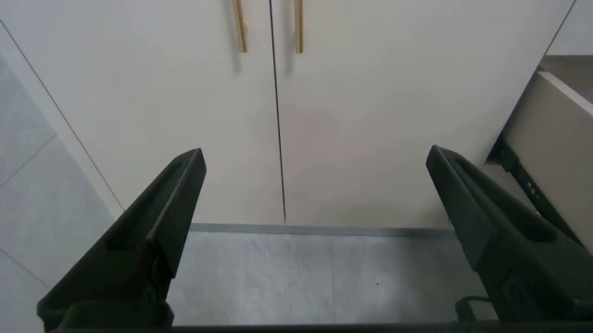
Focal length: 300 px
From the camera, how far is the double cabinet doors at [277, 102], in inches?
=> 20.0 in.
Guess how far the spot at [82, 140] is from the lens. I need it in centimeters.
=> 56.8 cm.
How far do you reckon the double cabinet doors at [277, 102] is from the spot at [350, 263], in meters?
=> 0.470 m.
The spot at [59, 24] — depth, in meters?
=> 0.427 m.
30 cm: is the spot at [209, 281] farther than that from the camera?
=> Yes.
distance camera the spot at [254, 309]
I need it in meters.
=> 0.691 m.
